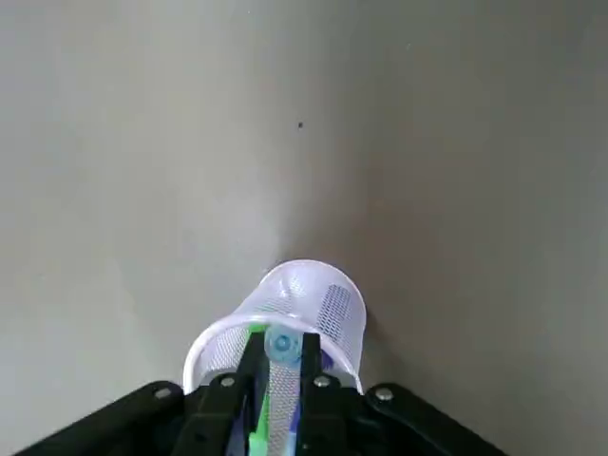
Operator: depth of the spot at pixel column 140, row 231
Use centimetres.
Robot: The camera is 27.9 centimetres from the spot at pixel column 140, row 231.
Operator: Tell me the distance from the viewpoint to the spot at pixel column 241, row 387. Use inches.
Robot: The spot at pixel column 241, row 387 sits about 4.3 inches away.
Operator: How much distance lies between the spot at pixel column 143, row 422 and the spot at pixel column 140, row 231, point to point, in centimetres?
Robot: roughly 20.9 centimetres
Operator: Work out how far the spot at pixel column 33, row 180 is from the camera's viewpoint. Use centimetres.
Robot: Depth: 28.6 centimetres.
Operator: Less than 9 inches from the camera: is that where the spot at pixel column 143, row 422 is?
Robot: yes
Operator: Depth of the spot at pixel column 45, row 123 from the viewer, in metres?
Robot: It's roughly 0.272 metres from the lens.
